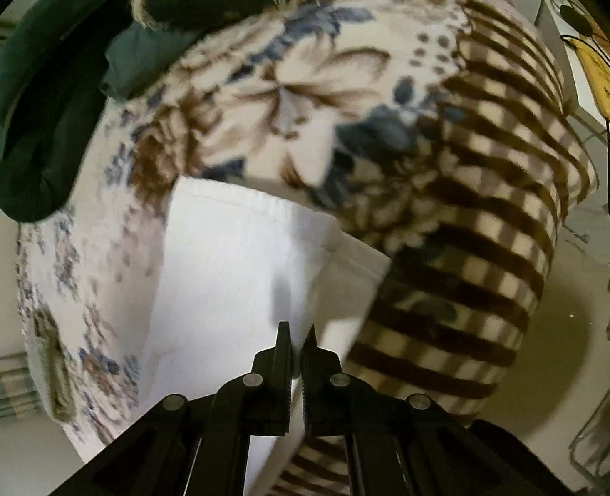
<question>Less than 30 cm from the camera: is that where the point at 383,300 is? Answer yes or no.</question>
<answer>yes</answer>
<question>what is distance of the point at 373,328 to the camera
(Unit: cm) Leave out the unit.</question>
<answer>13.2</answer>
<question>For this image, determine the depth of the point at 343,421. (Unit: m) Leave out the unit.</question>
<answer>0.060</answer>
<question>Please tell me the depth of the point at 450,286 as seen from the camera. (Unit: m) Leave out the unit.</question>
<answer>0.122</answer>
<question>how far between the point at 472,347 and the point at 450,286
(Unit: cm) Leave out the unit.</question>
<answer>4.0</answer>
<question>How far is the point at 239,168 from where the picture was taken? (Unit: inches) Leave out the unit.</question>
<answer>6.8</answer>
